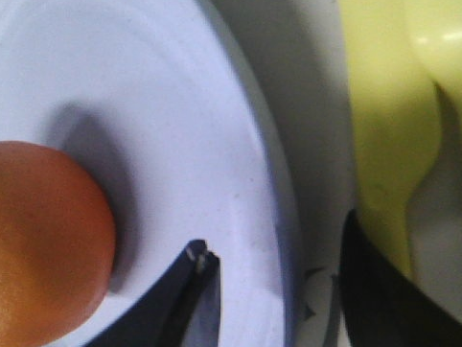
Input: What is the current distance between the fingertips and the plate at (x=101, y=58)? Measure in inches.
Output: 4.1
Input: how much left or right till im lined up with the orange
Measure in inches. Positive means right.
Output: -2.9
Input: Tell me how much farther the gripper must advance to line up with the orange. Measure in inches.
Output: 1.1
